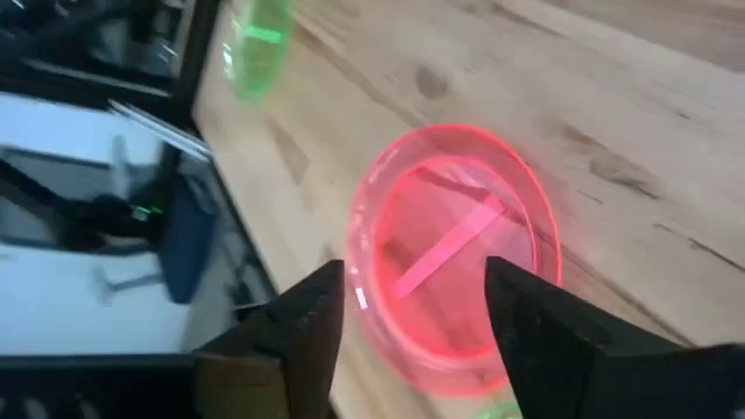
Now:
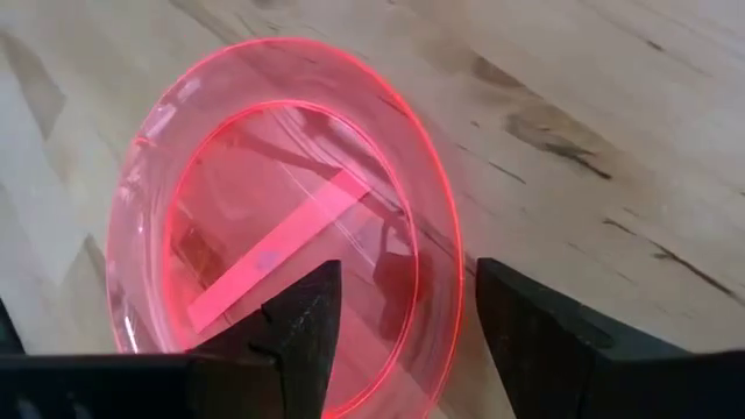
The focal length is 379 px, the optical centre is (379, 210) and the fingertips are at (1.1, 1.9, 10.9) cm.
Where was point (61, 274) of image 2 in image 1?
[310, 267]
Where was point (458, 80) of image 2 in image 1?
[555, 141]
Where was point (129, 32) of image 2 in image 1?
[349, 119]
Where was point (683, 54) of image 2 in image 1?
[703, 120]
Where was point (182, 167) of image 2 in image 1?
[387, 200]
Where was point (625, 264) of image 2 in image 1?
[669, 252]
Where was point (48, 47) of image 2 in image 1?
[298, 130]
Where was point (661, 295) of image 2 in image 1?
[696, 271]
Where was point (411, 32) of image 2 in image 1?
[525, 112]
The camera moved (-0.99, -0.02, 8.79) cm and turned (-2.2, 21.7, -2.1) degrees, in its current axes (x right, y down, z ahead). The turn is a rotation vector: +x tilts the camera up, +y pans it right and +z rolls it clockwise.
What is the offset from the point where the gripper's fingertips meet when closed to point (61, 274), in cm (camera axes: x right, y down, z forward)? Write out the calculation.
Same point in image 1: (310, 267)
Lens distortion: small
Without the rotation = (310, 267) rotated by (2.2, -21.7, 2.1) degrees = (141, 254)
Disparity in x = 141 - 61 = 80 px
Pixels from centre = 141 - 379 = -238 px
Depth = (focal length * move right - pixels from centre * move ahead) / disparity = (379 * (-0.99) - (-238) * 8.79) / 80 = (-375.21 - (-2092.02)) / 80 = 1716.81 / 80 = 21.5 cm
Right of the camera ≈ -18.3 cm
Down from the camera ≈ 3.7 cm
Offset = (right, down, depth) - fingertips = (-18.3, 3.7, 21.5) - (1.1, 1.9, 10.9) = (-19.4, 1.8, 10.6) cm
Between the fingers? no
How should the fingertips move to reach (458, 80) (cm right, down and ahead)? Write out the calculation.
Same point in image 1: (555, 141)
Lens distortion: small
Without the rotation = (555, 141) rotated by (2.2, -21.7, 2.1) degrees = (403, 136)
Disparity in y = 136 - 80 = 56 px
Pixels from centre = 136 - 210 = -74 px
Depth = (focal length * move down - pixels from centre * move ahead) / disparity = (379 * (-0.02) - (-74) * 8.79) / 56 = (-7.58 - (-650.46)) / 56 = 642.88 / 56 = 11.5 cm
Right of the camera = (x - centre x) * depth / focal length = (458 - 379) * 11.5 / 379 = 2.4 cm
Down from the camera = (y - centre y) * depth / focal length = (80 - 210) * 11.5 / 379 = -3.9 cm
Offset = (right, down, depth) - fingertips = (2.4, -3.9, 11.5) - (1.1, 1.9, 10.9) = (1.3, -5.8, 0.6) cm
Between the fingers? no
